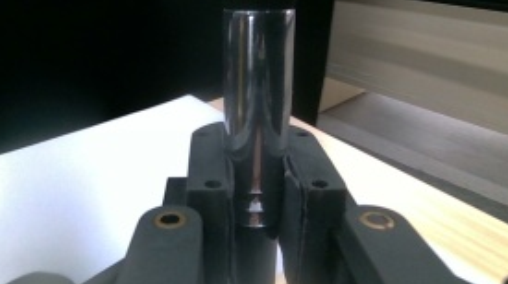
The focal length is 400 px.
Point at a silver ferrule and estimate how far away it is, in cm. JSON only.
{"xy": [259, 28], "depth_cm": 7.7}
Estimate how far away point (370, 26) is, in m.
1.544
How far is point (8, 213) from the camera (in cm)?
40.9
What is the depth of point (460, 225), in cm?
38.1
